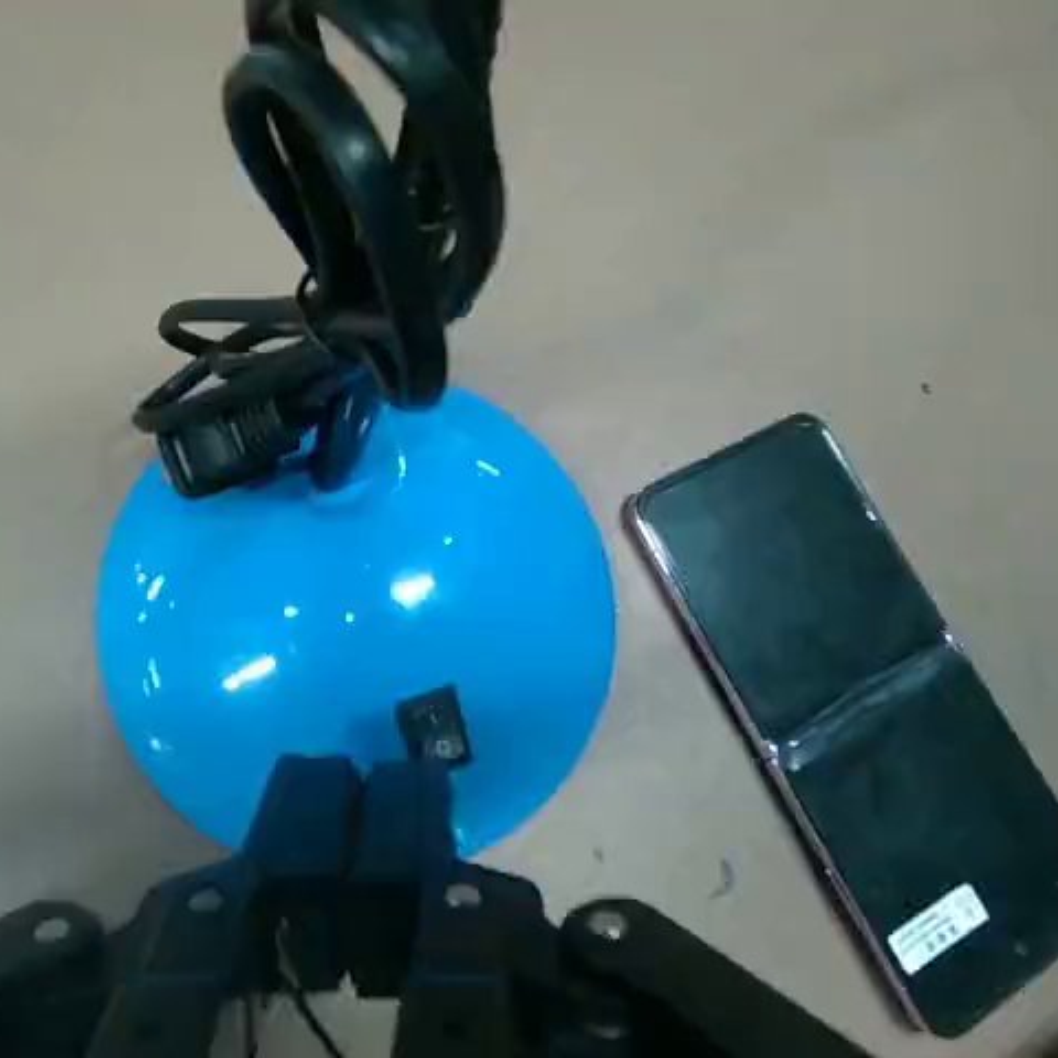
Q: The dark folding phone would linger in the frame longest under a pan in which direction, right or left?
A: right
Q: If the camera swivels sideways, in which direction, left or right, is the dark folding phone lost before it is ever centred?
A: left
